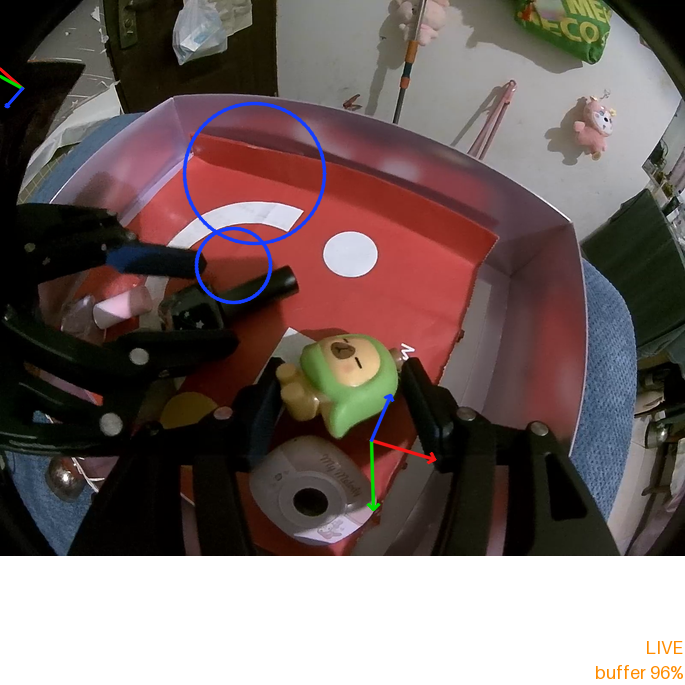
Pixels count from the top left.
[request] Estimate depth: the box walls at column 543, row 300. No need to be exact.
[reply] As far as I can tell, the box walls at column 543, row 300 are 11 centimeters from the camera.
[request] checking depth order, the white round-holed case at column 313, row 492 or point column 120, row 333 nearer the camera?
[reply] The white round-holed case at column 313, row 492 and point column 120, row 333 differ in depth, and the closer of them is the white round-holed case at column 313, row 492.
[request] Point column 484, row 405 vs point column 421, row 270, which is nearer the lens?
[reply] Checking point column 484, row 405 against point column 421, row 270, the one with less depth is point column 484, row 405.
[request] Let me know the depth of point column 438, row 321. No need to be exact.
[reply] In this image, the depth of point column 438, row 321 is roughly 14 centimeters.
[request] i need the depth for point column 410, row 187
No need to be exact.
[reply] In this image, the depth of point column 410, row 187 is roughly 14 centimeters.
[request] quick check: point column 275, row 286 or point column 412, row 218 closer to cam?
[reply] Of point column 275, row 286 and point column 412, row 218, the camera is closer to point column 275, row 286.
